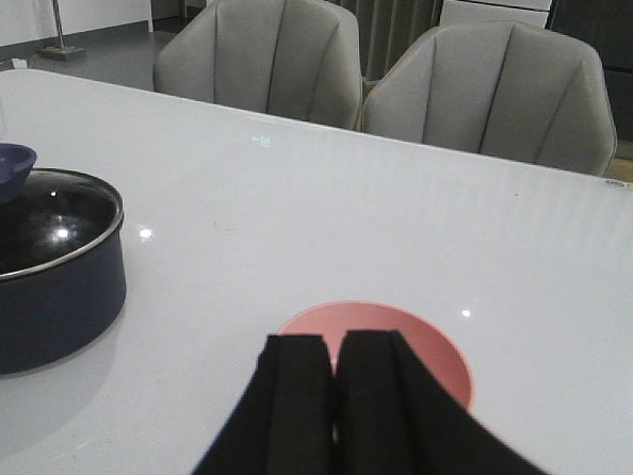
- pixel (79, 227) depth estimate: 431 mm
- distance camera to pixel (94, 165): 718 mm
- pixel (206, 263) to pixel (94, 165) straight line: 291 mm
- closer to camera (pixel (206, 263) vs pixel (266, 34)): pixel (206, 263)
